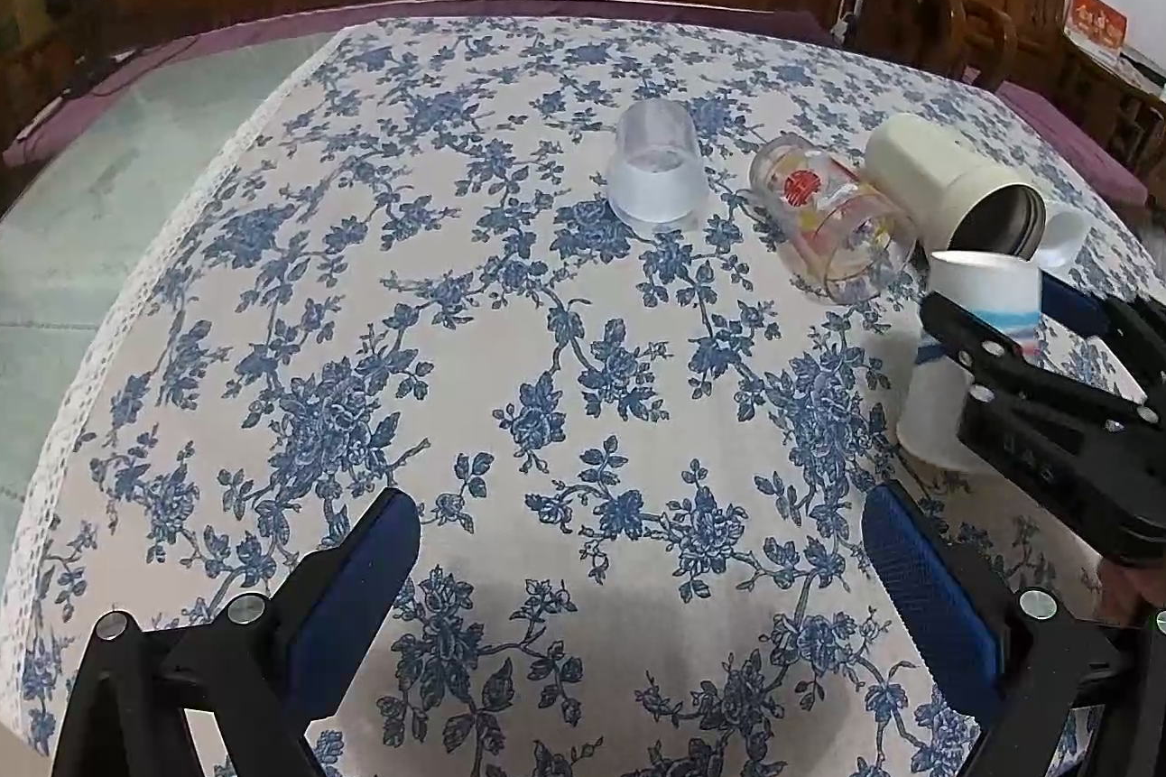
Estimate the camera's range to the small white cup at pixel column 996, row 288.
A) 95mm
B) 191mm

B

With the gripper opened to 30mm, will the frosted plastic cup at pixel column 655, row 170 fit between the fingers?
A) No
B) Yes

A

